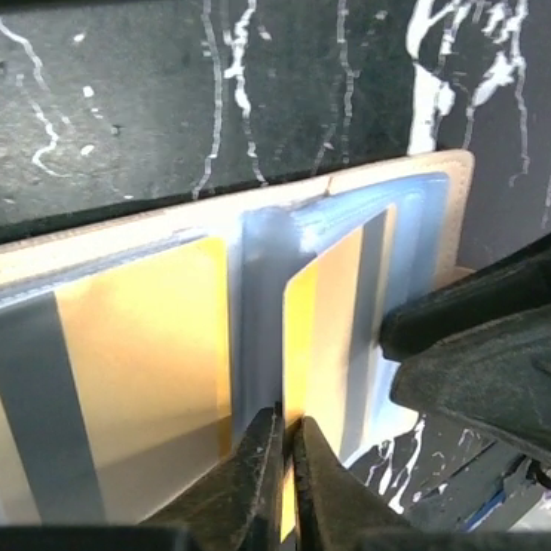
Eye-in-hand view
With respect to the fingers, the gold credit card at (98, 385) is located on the left.
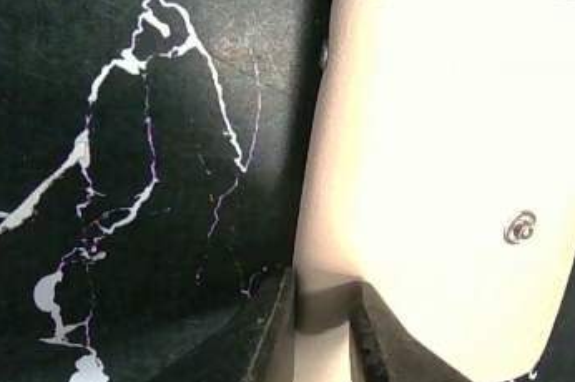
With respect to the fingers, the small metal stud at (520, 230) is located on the right.
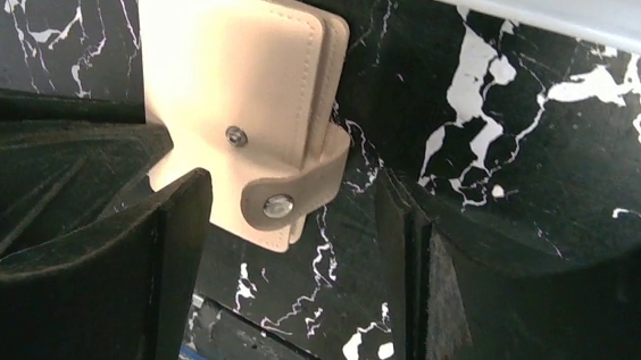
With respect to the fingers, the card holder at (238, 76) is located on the left.
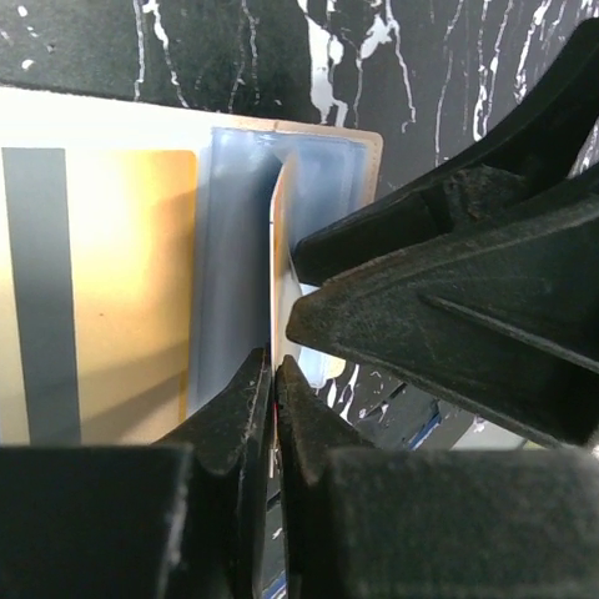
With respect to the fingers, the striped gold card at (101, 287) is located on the left.
